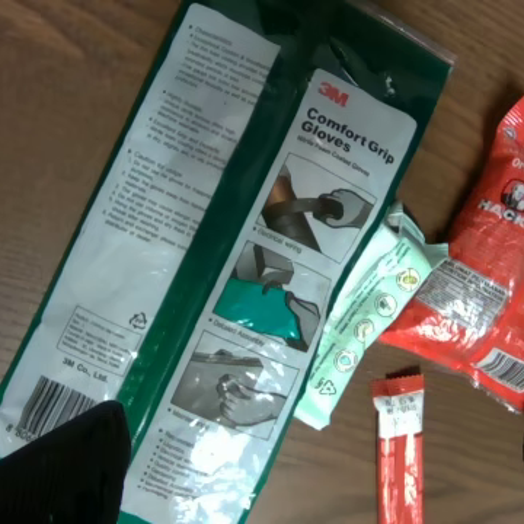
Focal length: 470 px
Would panning the wrist camera slightly right bring the green-and-white packet at (396, 262) nearer the image centre?
Yes
If a curtain were drawn across the photo starting from the right edge, would the green-and-white packet at (396, 262) be hidden before the centre is?
Yes
